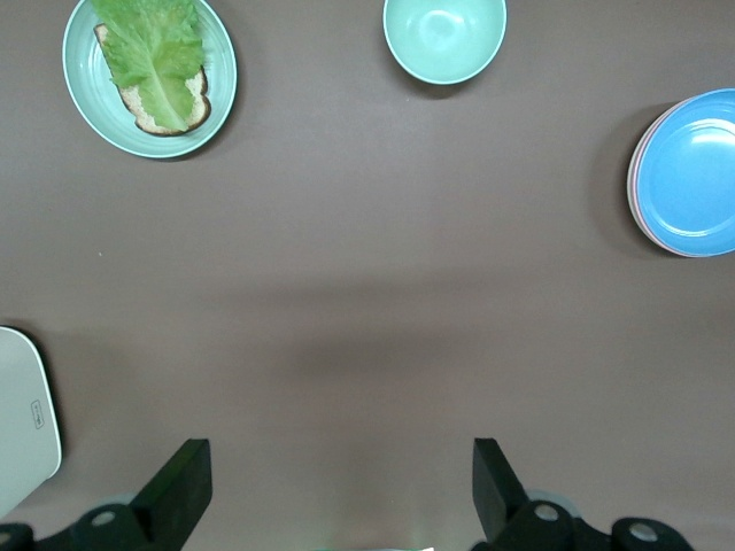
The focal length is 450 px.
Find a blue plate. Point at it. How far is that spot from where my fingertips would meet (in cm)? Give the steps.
Where the fingertips would meet: at (343, 448), depth ≈ 16.4 cm
Blue plate: at (685, 194), depth ≈ 56.8 cm
Ahead = object depth - fingertip depth = 56.8 - 16.4 = 40.4 cm
Right of the fingertips ≈ 41.4 cm
Down from the fingertips ≈ -17.3 cm
Distance = sqrt(ahead^2 + right^2 + down^2) = sqrt(40.4^2 + 41.4^2 + (-17.3)^2) = 60.4 cm
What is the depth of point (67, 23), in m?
0.524
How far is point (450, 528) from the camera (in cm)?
67.2
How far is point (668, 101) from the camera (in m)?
0.553
